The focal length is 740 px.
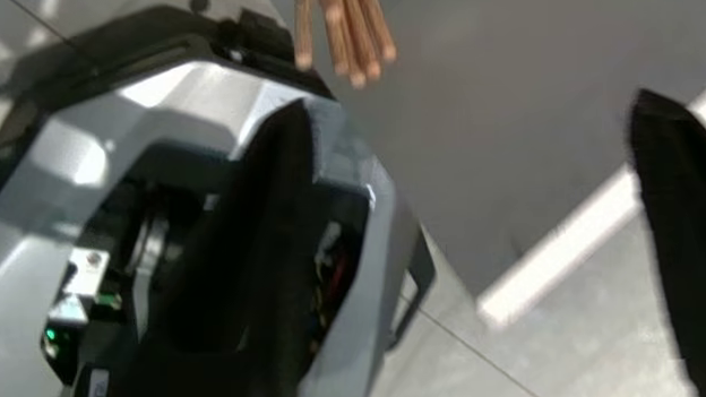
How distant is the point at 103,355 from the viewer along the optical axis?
0.84 m

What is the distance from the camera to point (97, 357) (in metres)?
0.84

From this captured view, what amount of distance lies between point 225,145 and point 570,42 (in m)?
0.51

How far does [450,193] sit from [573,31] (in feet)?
0.29

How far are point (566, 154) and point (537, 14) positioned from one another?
0.289ft

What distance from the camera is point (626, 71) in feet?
0.90

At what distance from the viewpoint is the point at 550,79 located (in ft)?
0.98

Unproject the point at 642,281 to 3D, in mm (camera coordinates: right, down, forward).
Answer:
(498, 142, 1237)

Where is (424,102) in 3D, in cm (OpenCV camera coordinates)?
(3.4, -4.5, 34.4)

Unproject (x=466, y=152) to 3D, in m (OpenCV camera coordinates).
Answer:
(0.048, -0.020, 0.307)

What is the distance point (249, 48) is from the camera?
826mm

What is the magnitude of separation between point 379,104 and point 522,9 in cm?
8.3

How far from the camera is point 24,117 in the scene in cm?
85.7

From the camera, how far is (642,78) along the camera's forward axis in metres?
0.27

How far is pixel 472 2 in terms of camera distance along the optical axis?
1.191 ft

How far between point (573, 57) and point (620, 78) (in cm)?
2.9

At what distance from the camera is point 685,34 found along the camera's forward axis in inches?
10.38
